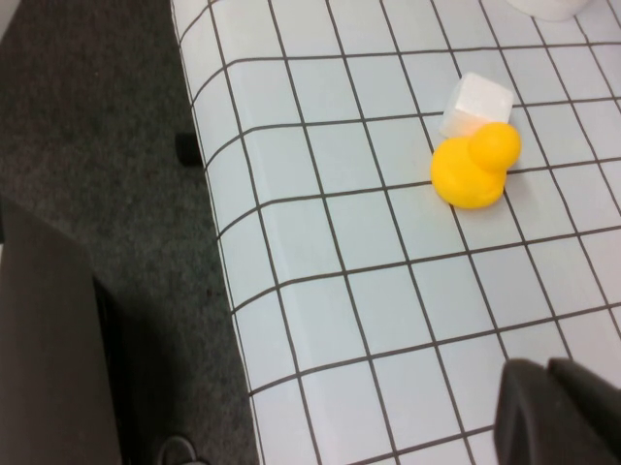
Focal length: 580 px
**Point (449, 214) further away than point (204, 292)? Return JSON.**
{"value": false}

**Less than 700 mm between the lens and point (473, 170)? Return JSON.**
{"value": true}

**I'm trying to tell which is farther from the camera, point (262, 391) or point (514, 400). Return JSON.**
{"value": "point (262, 391)"}

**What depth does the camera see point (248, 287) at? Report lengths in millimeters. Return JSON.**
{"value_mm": 349}

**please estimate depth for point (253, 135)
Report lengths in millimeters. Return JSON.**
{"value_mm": 373}

